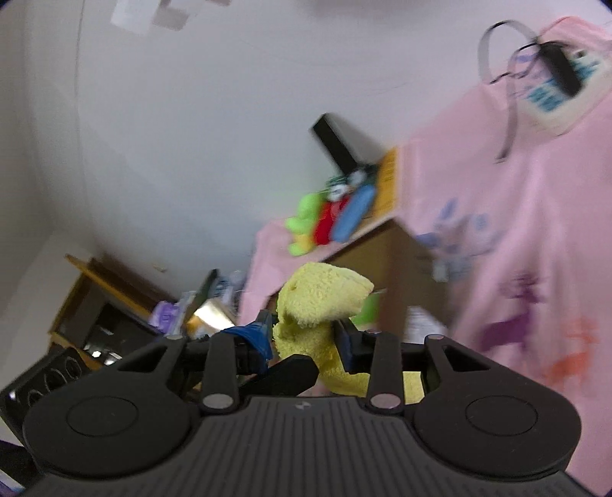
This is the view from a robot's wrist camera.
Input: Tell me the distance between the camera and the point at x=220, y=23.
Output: About 516 millimeters.
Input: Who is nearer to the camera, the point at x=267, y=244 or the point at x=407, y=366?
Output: Looks like the point at x=407, y=366.
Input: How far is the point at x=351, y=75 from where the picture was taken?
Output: I'd estimate 569 millimeters.
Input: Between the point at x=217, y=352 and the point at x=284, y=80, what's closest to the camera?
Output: Pretty sure it's the point at x=217, y=352.
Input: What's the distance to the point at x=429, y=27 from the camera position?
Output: It's about 418 millimeters away.
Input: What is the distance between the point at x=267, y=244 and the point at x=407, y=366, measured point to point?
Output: Somewhere around 924 millimeters.
